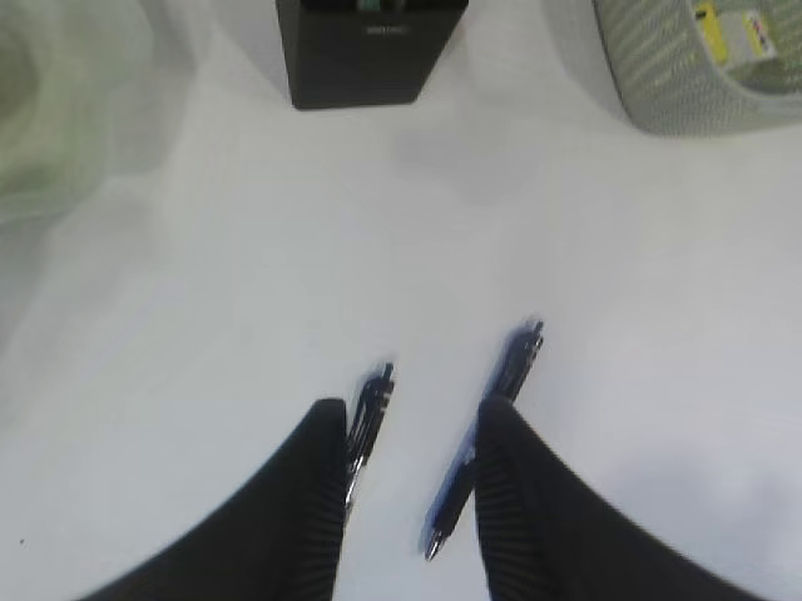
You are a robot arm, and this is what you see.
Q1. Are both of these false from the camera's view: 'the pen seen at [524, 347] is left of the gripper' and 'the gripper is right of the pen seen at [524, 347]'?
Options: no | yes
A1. yes

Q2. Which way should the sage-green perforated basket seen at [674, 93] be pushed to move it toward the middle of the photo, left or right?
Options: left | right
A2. left

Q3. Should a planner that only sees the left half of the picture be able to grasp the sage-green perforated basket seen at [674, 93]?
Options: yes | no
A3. no

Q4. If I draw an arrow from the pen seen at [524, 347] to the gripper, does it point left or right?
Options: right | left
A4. left

